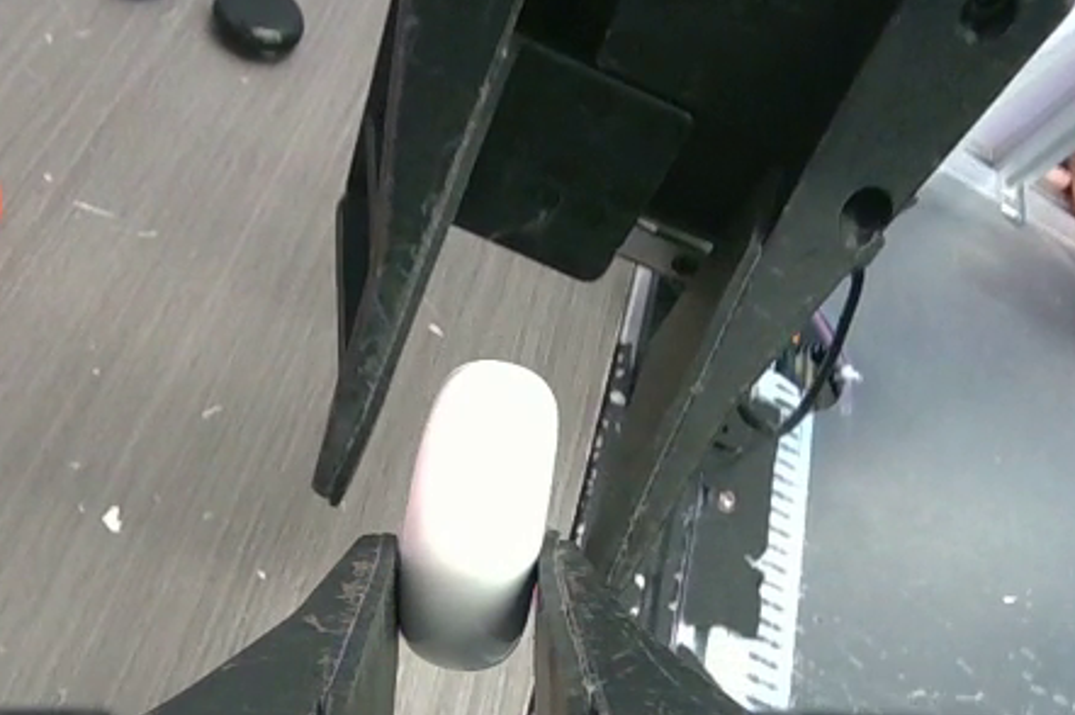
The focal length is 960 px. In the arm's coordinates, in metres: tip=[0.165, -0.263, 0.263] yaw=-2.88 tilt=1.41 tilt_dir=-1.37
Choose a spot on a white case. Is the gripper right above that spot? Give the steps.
White case: pixel (482, 502)
Going straight down, the gripper lands at: (455, 554)
Gap right in the picture ≈ -0.004 m
Gap up in the picture ≈ -0.002 m
Picture right, in the arm's axes = (cos(yaw), sin(yaw)) = (cos(-2.88), sin(-2.88)) = (-0.966, -0.259)
Picture up, in the arm's axes = (-sin(yaw), cos(yaw)) = (0.259, -0.966)
Move = gap right × picture right + gap up × picture up = -0.004 × (-0.966, -0.259) + (-0.002) × (0.259, -0.966) = (0.003, 0.003) m
New position = tip + move = (0.165, -0.263) + (0.003, 0.003) = (0.168, -0.260) m
Distance to move = √(0.003² + 0.003²) = 0.004 m
Lined up (within 0.02 m)? 0.004 < 0.02, so yes
